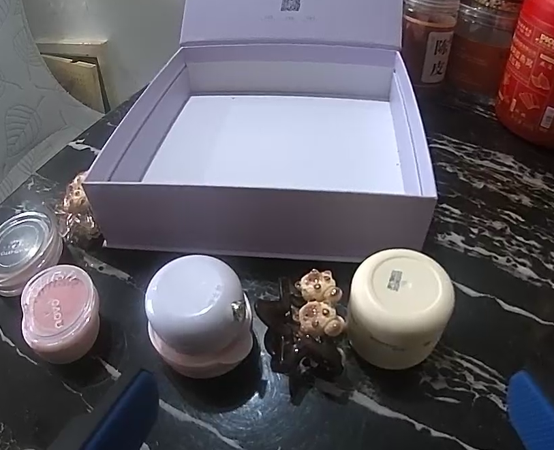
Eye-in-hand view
[INFO] further back: the open white box @ [268, 212] or point [445, 416]: The open white box @ [268, 212]
[INFO] farther from camera (the cream jar @ [402, 307] vs point [108, 295]): Point [108, 295]
[INFO] which nearer point [505, 427] vs the round cosmetic jars @ [60, 314]: Point [505, 427]
